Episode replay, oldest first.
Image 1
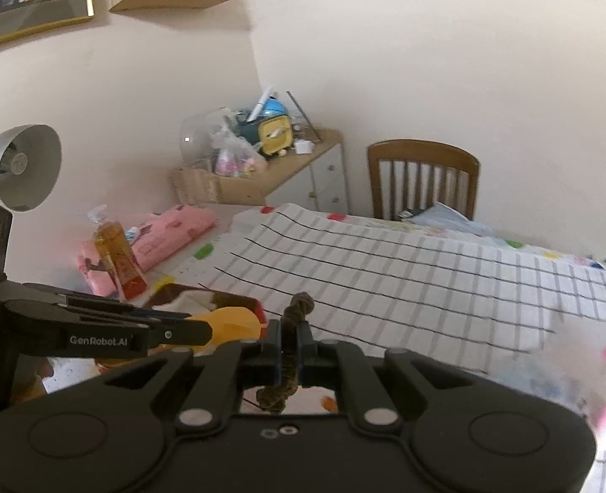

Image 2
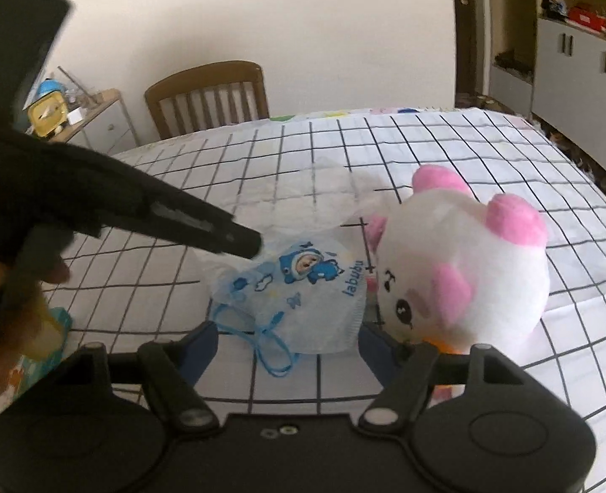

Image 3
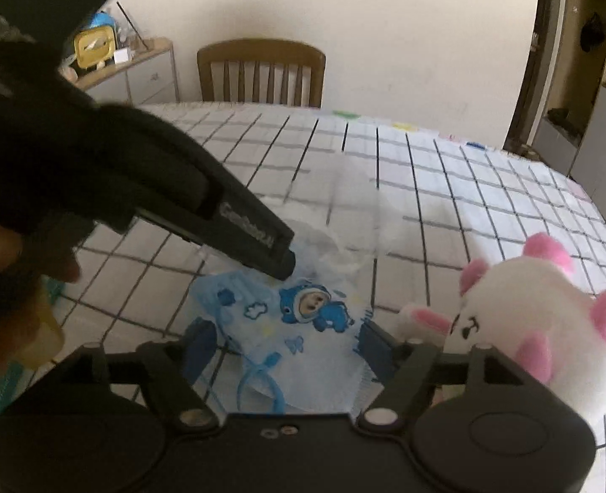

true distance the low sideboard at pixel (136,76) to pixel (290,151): 788 millimetres
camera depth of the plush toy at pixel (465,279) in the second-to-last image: 111 millimetres
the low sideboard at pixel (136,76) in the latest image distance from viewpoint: 765 millimetres
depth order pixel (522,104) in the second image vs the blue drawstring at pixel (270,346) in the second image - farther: pixel (522,104) in the second image
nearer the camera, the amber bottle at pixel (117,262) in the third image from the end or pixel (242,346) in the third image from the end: pixel (242,346) in the third image from the end
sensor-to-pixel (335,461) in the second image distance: 44 millimetres
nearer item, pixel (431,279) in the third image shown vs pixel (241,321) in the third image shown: pixel (241,321) in the third image shown
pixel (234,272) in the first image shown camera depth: 576 millimetres
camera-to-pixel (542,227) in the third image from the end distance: 1027 millimetres
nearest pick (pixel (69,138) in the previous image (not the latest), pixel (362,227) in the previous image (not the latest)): pixel (362,227) in the previous image (not the latest)
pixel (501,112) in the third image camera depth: 940 millimetres
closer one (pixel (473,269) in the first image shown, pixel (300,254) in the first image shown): pixel (473,269) in the first image shown
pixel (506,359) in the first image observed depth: 319 millimetres
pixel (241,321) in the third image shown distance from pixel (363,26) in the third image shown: 1039 millimetres
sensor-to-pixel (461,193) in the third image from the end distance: 1037 millimetres
